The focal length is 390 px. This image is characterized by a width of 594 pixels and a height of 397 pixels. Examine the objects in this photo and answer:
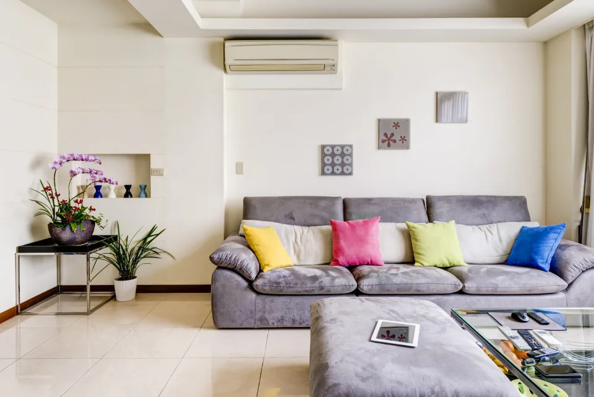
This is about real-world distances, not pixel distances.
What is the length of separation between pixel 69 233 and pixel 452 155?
3.62 meters

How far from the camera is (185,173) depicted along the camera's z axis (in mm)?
3781

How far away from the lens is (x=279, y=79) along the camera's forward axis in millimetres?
3826

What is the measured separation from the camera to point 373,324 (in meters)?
1.88

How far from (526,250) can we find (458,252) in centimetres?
51

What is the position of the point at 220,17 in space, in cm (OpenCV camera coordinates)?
(-70, -167, 357)

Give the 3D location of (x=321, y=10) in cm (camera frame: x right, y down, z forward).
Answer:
(24, -183, 377)

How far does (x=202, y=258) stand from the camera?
3.81 m

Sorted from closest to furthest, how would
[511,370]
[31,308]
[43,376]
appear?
[511,370] → [43,376] → [31,308]

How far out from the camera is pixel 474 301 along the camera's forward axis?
9.35 ft

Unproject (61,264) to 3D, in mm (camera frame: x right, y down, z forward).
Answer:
(-2337, 651, 3838)

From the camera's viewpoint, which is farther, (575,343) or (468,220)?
(468,220)

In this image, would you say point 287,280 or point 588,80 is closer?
point 287,280

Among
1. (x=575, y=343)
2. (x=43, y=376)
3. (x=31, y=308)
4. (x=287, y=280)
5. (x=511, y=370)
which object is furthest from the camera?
(x=31, y=308)

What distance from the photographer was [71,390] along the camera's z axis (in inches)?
81.6

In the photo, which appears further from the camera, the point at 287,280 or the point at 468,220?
the point at 468,220

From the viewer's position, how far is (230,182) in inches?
154

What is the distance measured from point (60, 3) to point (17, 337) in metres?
2.74

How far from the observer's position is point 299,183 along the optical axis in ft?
12.8

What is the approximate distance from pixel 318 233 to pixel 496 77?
2.40 metres

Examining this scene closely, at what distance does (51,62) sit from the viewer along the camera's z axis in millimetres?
3686

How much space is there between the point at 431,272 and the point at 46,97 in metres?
3.73

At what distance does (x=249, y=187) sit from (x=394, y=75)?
183cm
